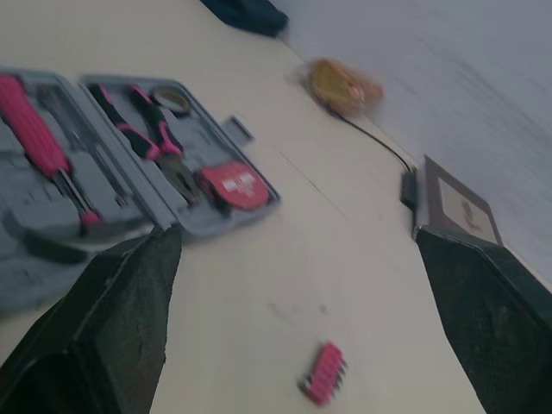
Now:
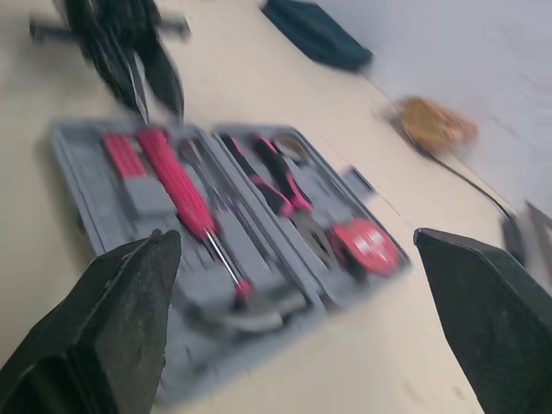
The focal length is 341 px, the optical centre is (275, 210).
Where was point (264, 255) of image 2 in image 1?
[120, 192]
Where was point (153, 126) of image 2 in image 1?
[3, 72]
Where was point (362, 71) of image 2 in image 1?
[280, 35]
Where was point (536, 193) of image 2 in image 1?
[435, 148]
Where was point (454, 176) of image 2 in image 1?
[361, 134]
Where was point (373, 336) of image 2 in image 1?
[233, 264]
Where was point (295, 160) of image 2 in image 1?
[175, 111]
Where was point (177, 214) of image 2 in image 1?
[25, 154]
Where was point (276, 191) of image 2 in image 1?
[144, 138]
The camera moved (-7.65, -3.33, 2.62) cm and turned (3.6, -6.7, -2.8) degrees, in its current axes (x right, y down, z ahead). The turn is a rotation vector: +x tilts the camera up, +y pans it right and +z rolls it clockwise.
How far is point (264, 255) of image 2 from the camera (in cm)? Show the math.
Match in image 1: (120, 192)
Lens distortion: small
Without the rotation = (120, 192) rotated by (-3.6, 6.7, 2.8) degrees = (167, 208)
Disparity in x = 167 - 264 = -97 px
Pixels from centre = 167 - 275 = -108 px
Depth = (focal length · move right - pixels from centre · move ahead) / disparity = (341 · (-7.65) - (-108) · 2.62) / (-97) = (-2608.65 - (-282.96)) / (-97) = -2325.69 / (-97) = 24.0 cm
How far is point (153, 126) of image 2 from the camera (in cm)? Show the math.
Match in image 1: (3, 72)
Lens distortion: small
Without the rotation = (3, 72) rotated by (-3.6, 6.7, 2.8) degrees = (74, 95)
Disparity in x = 74 - 153 = -79 px
Pixels from centre = 74 - 275 = -201 px
Depth = (focal length · move right - pixels from centre · move ahead) / disparity = (341 · (-7.65) - (-201) · 2.62) / (-79) = (-2608.65 - (-526.62)) / (-79) = -2082.03 / (-79) = 26.4 cm
